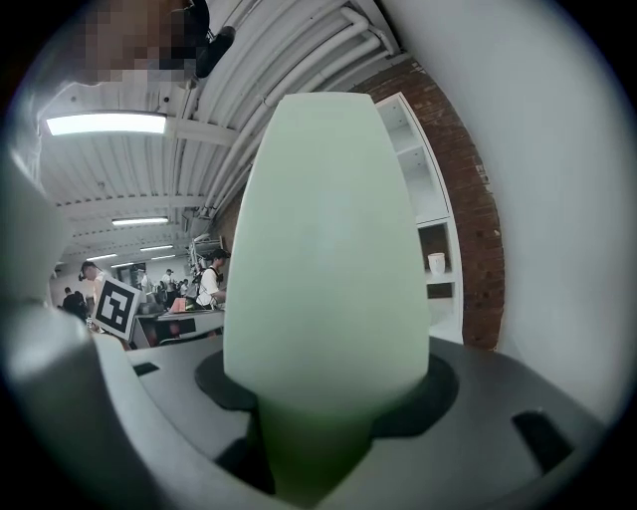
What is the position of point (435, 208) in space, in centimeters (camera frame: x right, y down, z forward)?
(62.0, -24.4, 69.4)

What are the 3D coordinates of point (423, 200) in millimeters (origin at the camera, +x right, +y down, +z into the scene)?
(569, -295, 728)

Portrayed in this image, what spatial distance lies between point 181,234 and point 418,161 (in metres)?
5.139

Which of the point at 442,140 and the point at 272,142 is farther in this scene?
the point at 442,140

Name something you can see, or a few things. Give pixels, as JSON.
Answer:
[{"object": "board", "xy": [323, 249]}]

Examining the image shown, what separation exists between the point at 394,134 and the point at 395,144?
2.84 inches

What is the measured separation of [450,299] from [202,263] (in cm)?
319.8

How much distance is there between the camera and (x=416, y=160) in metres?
0.619

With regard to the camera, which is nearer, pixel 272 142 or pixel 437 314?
pixel 272 142

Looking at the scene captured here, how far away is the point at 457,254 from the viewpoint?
1.576 ft

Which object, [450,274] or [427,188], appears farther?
[427,188]

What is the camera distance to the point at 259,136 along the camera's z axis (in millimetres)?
1277

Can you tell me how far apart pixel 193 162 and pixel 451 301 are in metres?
3.233

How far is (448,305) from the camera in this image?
0.682 metres

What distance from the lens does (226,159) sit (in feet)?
4.835

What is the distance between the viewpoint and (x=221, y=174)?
5.530 ft

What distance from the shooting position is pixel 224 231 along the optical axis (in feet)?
9.629

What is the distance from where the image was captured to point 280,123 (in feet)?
0.247
